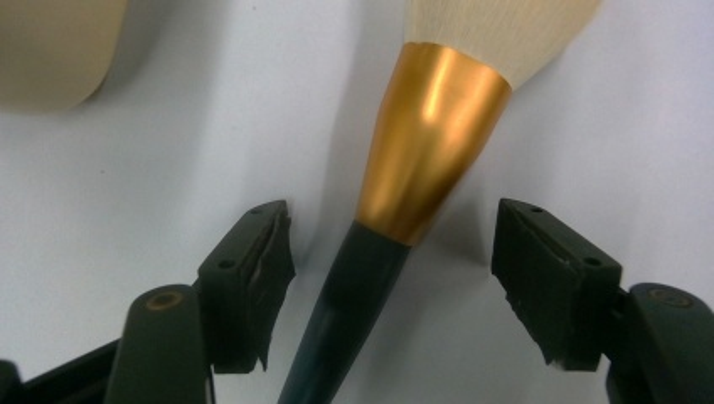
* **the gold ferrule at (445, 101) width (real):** 2.4 centimetres
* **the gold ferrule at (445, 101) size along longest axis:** 4.4 centimetres
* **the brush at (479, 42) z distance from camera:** 7.9 centimetres
